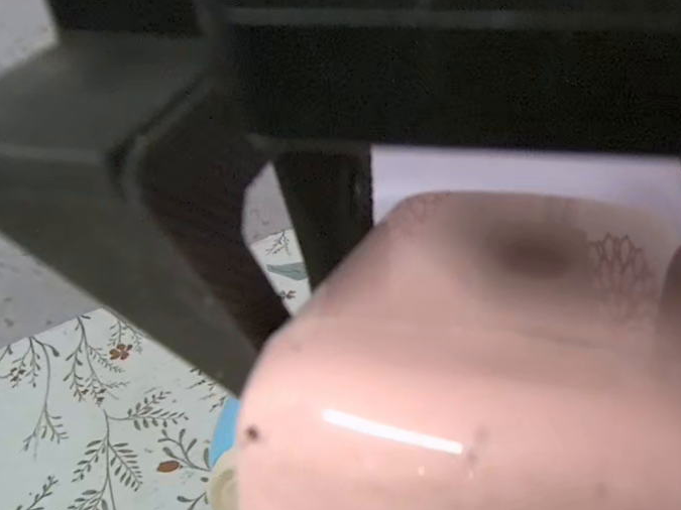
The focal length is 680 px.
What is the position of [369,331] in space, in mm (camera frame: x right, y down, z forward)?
(3, 7, 70)

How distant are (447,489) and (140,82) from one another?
45mm

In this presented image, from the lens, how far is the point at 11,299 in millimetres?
527

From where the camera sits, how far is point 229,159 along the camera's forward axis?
0.073m

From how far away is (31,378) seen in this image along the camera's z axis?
1.411ft

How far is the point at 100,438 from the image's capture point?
0.379 m

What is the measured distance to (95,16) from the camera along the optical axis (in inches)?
3.07

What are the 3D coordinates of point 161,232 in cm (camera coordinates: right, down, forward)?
(-1.5, -0.1, 6.6)

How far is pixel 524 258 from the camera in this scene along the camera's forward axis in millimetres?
82

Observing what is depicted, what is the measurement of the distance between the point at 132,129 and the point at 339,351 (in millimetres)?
26

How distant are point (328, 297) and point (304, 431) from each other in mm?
19

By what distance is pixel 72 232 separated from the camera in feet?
0.226

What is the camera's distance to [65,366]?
1.424 feet

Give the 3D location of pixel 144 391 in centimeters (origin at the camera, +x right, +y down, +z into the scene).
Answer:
(-10.5, 7.4, 40.4)

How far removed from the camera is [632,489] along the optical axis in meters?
0.055

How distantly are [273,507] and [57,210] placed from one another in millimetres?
32

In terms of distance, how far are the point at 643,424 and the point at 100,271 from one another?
0.054 metres
